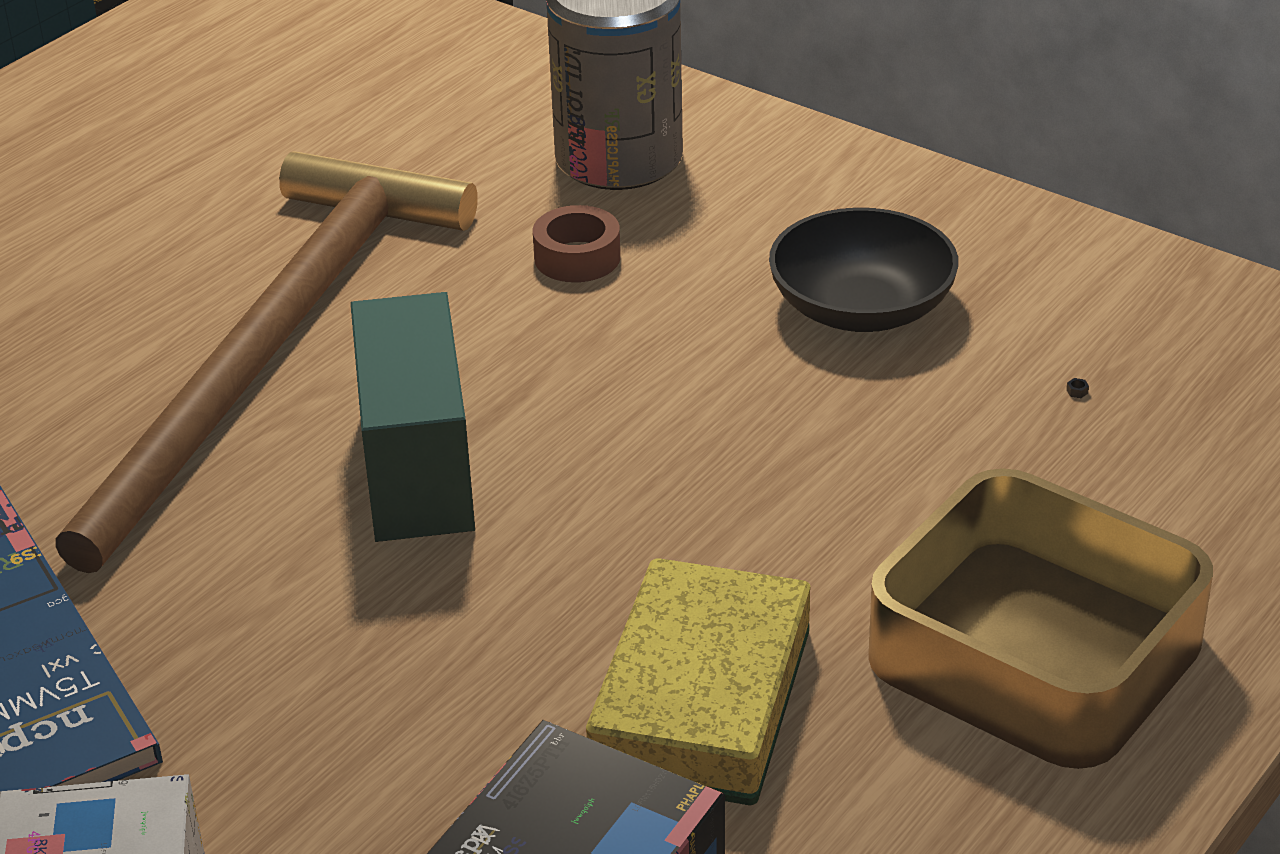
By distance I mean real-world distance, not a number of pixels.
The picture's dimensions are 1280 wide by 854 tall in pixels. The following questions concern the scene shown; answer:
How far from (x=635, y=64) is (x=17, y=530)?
1.397 ft

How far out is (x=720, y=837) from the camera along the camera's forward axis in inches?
27.95

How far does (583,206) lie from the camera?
4.359 feet

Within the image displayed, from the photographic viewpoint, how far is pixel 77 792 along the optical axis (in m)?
0.918

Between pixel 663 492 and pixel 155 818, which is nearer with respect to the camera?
pixel 155 818

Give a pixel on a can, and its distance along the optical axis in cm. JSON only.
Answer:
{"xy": [616, 90], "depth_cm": 133.2}

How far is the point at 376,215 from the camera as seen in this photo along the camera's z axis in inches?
52.47

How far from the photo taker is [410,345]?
3.759 feet

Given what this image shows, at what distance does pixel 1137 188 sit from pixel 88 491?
79.7cm

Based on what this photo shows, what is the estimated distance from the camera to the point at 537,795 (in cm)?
70.2

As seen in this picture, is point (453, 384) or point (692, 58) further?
point (692, 58)

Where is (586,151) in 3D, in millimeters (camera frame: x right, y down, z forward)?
(-30, -155, 1361)

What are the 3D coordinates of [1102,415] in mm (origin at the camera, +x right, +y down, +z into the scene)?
(229, -6, 1200)

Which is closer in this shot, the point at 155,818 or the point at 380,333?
the point at 155,818

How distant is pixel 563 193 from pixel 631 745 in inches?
18.31

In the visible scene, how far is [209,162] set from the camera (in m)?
1.412

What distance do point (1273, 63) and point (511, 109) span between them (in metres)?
0.488

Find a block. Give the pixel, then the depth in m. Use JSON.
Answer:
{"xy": [412, 417], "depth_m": 1.101}

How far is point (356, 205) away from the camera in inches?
52.14
